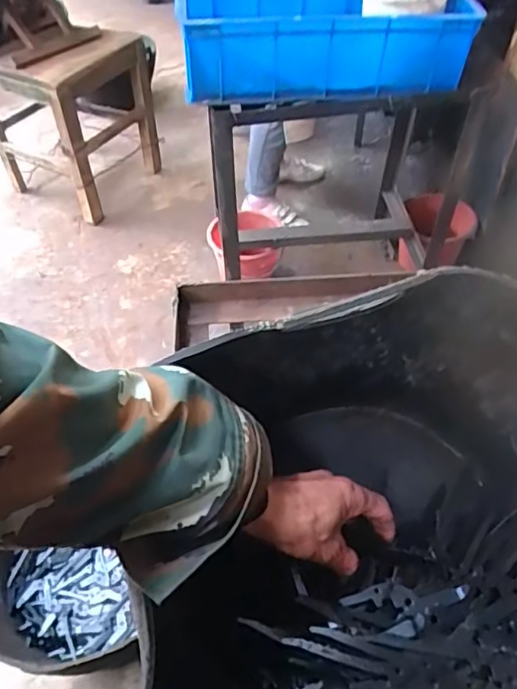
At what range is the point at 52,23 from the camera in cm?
196.8

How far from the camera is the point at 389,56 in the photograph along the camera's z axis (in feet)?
3.368

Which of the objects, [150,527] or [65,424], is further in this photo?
[150,527]

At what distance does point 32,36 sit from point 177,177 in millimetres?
650

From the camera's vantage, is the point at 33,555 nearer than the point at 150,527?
No

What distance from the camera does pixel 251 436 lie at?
0.397m

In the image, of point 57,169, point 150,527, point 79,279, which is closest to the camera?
point 150,527

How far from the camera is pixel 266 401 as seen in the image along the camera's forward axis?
1.776ft

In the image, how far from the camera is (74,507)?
32.3 centimetres

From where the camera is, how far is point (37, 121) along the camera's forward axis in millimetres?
2470

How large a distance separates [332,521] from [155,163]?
2.006 m

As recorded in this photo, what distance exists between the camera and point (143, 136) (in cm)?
212.4

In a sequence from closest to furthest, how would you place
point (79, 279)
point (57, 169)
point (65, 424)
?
point (65, 424) < point (79, 279) < point (57, 169)

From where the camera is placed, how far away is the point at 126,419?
0.335 m

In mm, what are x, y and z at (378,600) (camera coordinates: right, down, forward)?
(99, 211, 474)

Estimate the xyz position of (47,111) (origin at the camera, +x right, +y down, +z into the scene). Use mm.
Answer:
(-909, -1001, 2456)

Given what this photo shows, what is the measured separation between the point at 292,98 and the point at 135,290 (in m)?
0.909

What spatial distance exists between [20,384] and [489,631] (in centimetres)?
39.6

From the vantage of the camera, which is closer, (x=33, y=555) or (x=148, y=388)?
(x=148, y=388)

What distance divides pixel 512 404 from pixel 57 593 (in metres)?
0.910

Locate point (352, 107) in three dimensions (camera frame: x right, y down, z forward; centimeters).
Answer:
(18.0, -45.7, 112.4)

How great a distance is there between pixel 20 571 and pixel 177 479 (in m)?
0.913

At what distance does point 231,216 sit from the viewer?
1.335m
